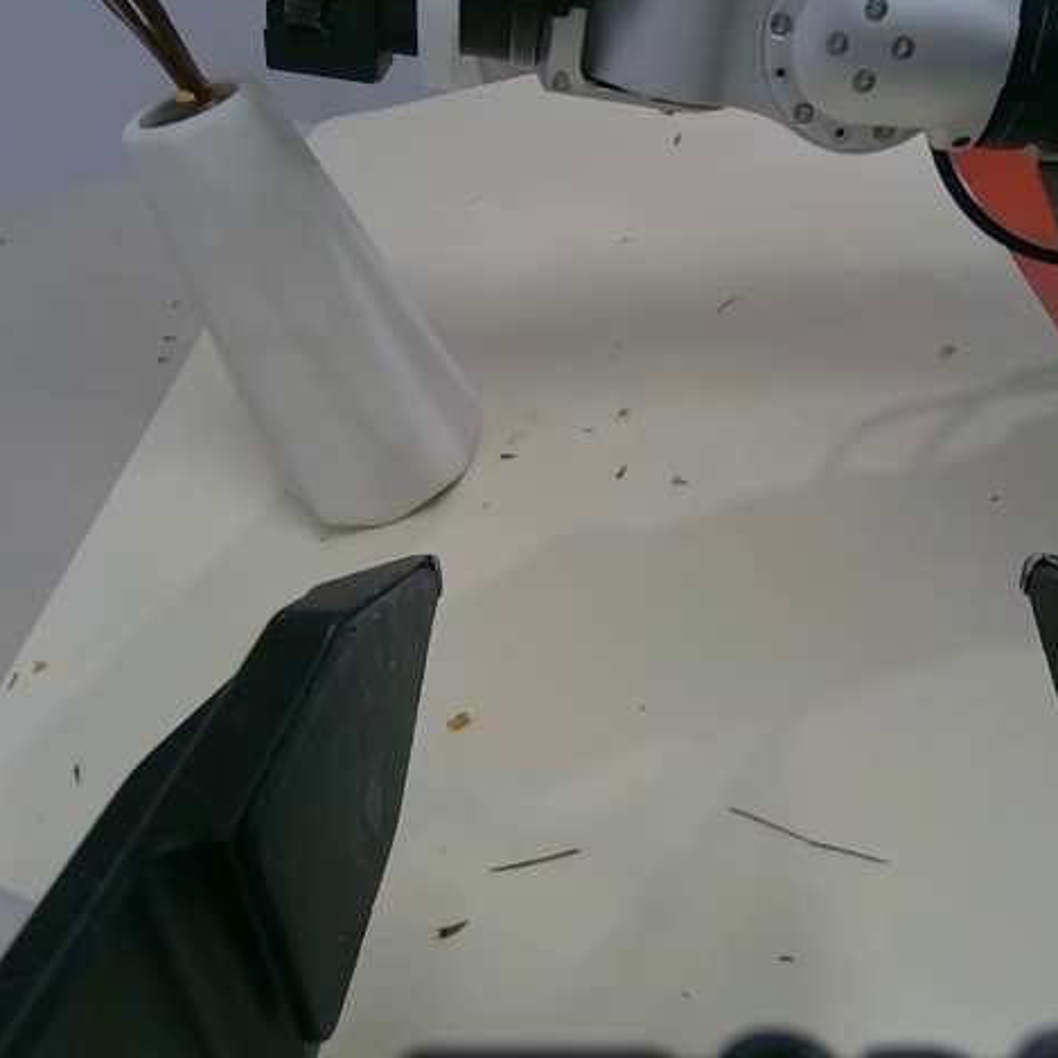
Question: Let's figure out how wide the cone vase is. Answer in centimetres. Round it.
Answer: 6 cm

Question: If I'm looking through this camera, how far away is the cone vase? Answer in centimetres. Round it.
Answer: 27 cm

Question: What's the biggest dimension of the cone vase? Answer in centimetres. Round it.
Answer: 14 cm

